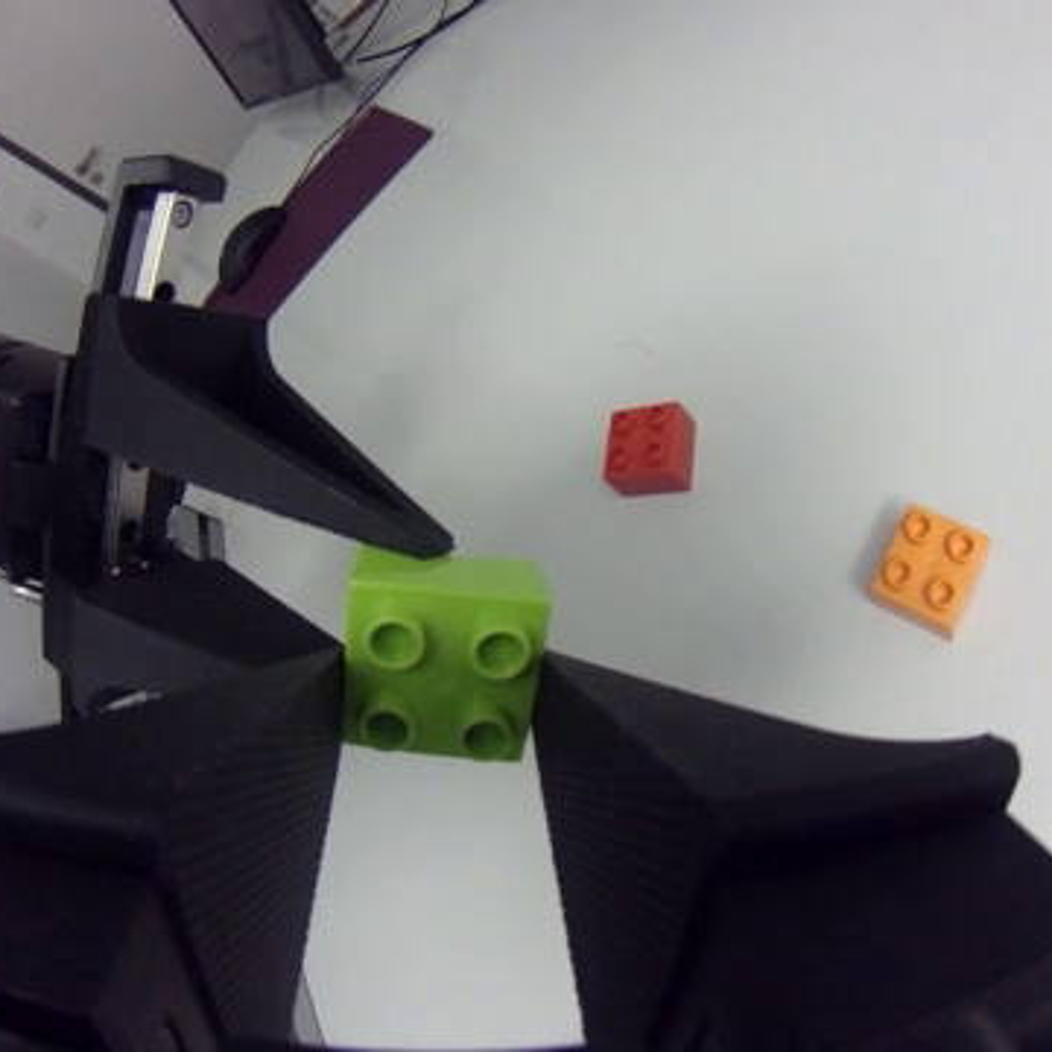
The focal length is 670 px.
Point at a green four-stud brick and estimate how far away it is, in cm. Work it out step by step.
Location: (448, 656)
Opposite edges: (343, 645), (535, 664)
Span in the image = √((535 - 343)² + (664 - 645)²) = 193 px
True span ≈ 3.0 cm
Depth = focal length × true span / span in the image = 670 × 3.0 / 193 = 10.4 cm
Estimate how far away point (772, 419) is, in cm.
23.8
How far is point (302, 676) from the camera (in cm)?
8.5
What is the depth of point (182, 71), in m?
2.169
